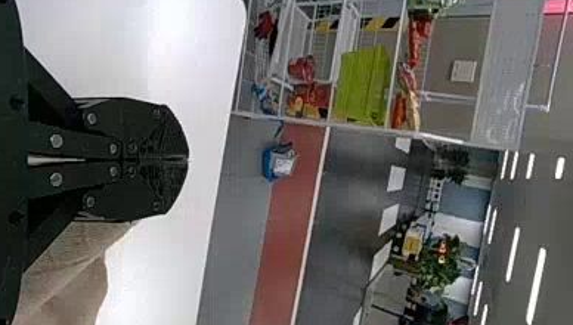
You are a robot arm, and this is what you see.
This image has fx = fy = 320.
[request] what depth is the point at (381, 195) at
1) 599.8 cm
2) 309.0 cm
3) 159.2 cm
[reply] 1
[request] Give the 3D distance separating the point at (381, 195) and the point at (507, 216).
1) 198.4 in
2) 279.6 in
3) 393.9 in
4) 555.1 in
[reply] 1
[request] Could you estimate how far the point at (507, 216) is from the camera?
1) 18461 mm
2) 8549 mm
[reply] 2
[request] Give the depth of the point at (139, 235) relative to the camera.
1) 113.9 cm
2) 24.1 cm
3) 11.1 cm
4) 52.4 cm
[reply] 4
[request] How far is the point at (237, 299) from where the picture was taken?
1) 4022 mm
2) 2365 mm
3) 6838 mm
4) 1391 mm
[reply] 2
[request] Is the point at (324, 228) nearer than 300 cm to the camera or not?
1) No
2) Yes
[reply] 1
